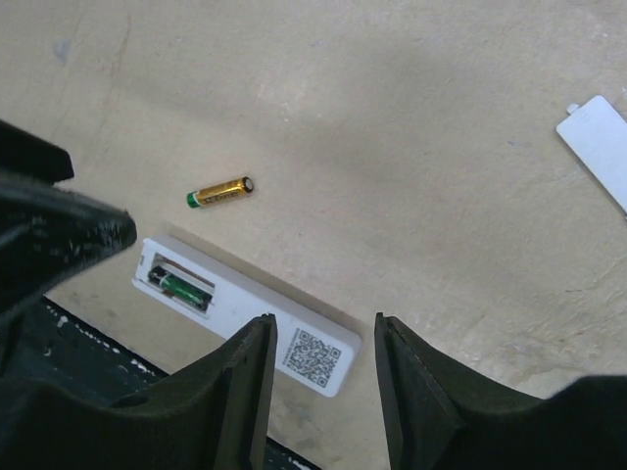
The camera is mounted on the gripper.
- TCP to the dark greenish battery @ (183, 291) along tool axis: 0.074m.
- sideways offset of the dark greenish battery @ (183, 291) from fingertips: Left: 0.089m.
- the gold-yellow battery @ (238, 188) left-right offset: Left: 0.053m.
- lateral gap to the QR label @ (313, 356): Left: 0.008m.
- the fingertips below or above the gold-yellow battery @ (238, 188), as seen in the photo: Below.
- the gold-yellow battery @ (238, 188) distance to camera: 0.251m.
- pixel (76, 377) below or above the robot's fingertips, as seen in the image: Below.
